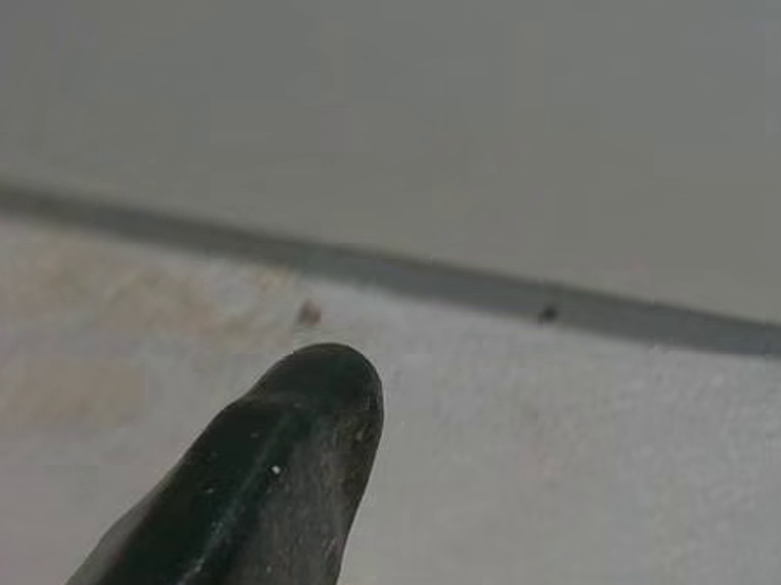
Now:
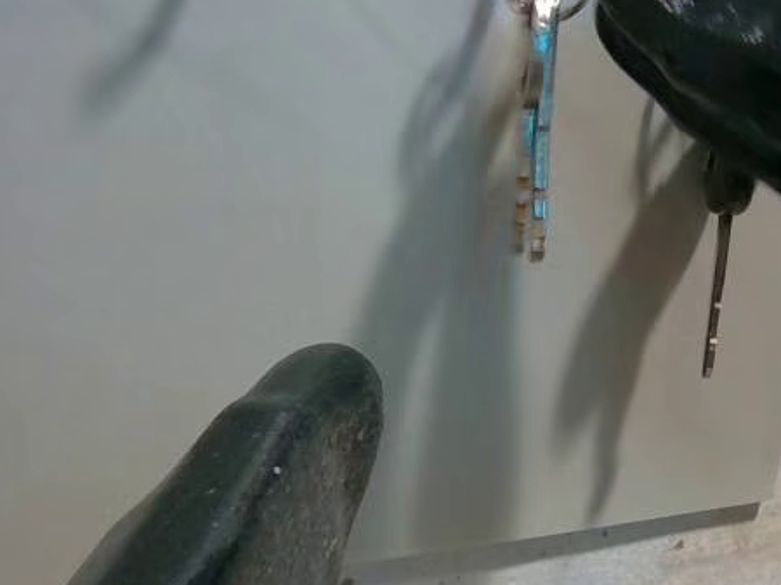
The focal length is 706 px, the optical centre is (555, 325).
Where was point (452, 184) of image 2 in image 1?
out of view
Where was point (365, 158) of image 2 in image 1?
out of view
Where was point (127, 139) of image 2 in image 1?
out of view
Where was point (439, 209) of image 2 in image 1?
out of view
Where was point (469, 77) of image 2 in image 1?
out of view
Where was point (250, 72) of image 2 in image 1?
out of view
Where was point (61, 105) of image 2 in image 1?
out of view
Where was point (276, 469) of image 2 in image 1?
on the gripper
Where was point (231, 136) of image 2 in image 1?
out of view
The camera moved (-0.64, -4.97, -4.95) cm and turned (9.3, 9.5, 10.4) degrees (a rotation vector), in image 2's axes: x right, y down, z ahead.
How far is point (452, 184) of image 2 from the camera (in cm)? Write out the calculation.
In image 1: out of view, so can't triangulate
Depth ≈ 17.6 cm
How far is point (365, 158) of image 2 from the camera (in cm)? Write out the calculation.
In image 1: out of view, so can't triangulate
Depth ≈ 16.6 cm
